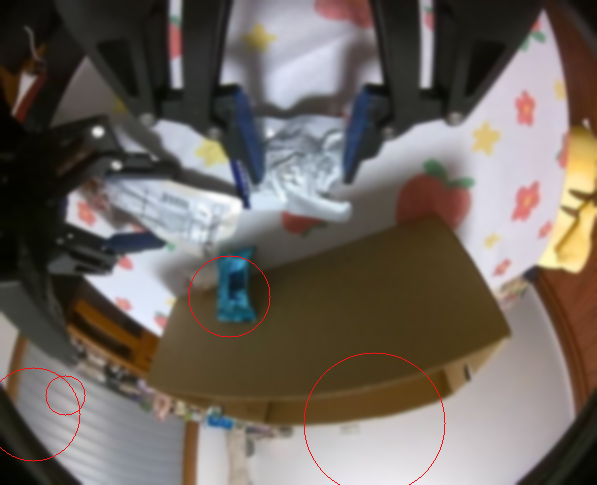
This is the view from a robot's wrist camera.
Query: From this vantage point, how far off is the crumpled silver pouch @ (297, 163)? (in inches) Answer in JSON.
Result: {"value_in": 4.8}
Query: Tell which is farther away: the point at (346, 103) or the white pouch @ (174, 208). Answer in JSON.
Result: {"value": "white pouch @ (174, 208)"}
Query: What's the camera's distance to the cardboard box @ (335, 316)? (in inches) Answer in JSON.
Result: {"value_in": 5.6}
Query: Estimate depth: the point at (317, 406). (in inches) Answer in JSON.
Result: {"value_in": 11.2}
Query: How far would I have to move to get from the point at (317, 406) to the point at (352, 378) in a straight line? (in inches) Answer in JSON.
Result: {"value_in": 10.3}
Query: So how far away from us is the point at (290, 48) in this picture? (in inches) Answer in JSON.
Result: {"value_in": 3.9}
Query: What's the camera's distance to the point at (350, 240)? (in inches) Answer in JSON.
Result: {"value_in": 7.6}
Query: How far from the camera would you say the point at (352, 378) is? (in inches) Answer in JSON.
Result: {"value_in": 4.1}
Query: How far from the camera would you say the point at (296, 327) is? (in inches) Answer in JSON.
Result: {"value_in": 5.9}
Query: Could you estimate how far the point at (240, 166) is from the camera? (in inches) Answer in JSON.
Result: {"value_in": 5.8}
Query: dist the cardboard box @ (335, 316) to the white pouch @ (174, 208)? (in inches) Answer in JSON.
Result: {"value_in": 5.4}
